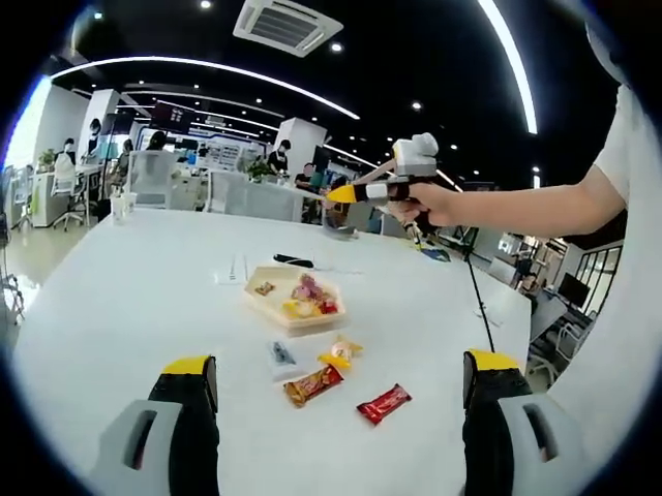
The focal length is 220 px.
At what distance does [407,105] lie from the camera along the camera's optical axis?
3.201 meters

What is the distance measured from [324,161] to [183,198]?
269.8 cm

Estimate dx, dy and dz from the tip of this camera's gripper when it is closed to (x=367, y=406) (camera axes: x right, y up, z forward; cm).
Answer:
(4.5, -15.3, 11.6)

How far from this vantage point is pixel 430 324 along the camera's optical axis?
0.512 metres

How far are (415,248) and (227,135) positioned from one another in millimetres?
6526

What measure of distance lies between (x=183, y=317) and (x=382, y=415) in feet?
1.096

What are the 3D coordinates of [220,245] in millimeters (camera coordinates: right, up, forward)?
(-346, 27, 594)

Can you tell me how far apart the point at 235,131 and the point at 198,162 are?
1.520 metres

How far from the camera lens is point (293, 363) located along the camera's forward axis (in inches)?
10.89

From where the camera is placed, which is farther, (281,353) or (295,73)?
(295,73)

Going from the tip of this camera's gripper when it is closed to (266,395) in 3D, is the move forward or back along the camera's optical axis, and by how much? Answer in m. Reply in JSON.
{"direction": "forward", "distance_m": 0.097}

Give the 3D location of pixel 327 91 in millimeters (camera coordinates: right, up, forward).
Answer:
(-169, 3121, 3352)

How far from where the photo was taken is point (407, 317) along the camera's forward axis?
52.2 centimetres

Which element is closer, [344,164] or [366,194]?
[366,194]

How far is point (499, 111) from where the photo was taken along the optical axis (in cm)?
207.2

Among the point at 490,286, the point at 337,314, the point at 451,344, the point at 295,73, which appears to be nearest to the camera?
the point at 337,314

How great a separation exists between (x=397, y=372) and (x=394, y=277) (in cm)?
49.1

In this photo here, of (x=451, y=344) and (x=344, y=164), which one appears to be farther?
(x=344, y=164)

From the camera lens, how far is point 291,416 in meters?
0.202

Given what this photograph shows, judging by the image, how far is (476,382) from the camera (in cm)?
7.3

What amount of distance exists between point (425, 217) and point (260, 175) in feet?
10.081

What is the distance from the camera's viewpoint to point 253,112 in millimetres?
4845

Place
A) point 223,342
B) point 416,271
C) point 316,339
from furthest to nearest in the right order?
point 416,271
point 316,339
point 223,342

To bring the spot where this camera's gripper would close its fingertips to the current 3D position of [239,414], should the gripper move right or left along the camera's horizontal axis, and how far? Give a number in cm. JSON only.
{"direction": "left", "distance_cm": 10.6}

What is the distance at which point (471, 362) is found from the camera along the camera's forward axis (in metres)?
0.089

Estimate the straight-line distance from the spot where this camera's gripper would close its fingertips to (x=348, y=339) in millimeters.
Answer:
278

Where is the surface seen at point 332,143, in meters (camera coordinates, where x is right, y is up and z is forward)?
(-0.102, 3.093, 5.548)
